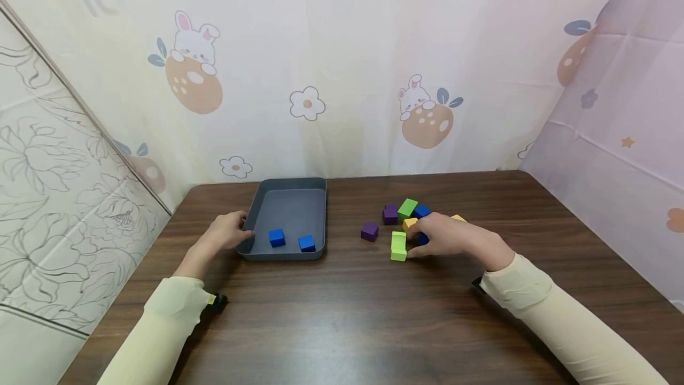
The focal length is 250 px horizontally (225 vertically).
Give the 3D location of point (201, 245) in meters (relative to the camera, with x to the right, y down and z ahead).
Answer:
(-0.233, 0.103, 0.440)

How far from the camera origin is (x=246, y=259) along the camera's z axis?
53.6 centimetres

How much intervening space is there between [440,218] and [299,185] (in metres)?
0.406

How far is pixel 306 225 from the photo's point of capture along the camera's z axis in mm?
608

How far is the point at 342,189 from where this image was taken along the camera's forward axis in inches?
27.73

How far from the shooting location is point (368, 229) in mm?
549

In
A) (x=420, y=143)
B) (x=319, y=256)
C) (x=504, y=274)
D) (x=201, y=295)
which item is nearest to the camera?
(x=504, y=274)

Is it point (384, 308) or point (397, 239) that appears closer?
point (384, 308)

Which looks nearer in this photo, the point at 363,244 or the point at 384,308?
the point at 384,308

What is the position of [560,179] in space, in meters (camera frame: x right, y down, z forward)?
(0.563, -0.038, 0.618)

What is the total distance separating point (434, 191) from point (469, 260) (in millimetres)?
225

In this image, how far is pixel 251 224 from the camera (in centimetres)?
61.6

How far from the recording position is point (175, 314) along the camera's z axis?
1.189 ft

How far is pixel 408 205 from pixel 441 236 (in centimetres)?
17.8

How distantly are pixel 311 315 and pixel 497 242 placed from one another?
0.333 meters

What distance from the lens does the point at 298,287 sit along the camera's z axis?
0.478m

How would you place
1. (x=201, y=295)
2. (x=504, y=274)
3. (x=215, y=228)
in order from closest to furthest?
(x=504, y=274)
(x=201, y=295)
(x=215, y=228)

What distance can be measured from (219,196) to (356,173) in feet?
1.329

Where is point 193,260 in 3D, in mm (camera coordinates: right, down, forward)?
(-236, 126, 422)

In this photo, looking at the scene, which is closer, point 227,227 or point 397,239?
point 227,227

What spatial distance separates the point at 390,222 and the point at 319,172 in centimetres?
27.4

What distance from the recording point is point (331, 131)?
2.109ft

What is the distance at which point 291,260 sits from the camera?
0.530m
